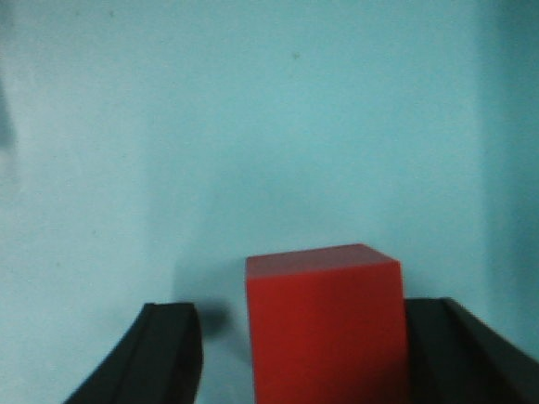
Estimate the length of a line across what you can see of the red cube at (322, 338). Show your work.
Actual span ≈ 3.5 cm
Edges: (252, 344), (405, 332)
Span in the image = √((405 − 252)² + (344 − 332)²) = 153 px
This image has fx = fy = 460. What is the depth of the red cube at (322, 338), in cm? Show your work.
Distance from the camera = focal length × actual span / span in the image = 460 × 3.5 / 153 = 10.5 cm
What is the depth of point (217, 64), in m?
0.136
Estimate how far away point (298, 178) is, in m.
0.139
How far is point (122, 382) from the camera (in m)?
0.087
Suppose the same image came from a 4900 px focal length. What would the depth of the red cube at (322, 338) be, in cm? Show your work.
Distance from the camera = focal length × actual span / span in the image = 4900 × 3.5 / 153 = 112.1 cm
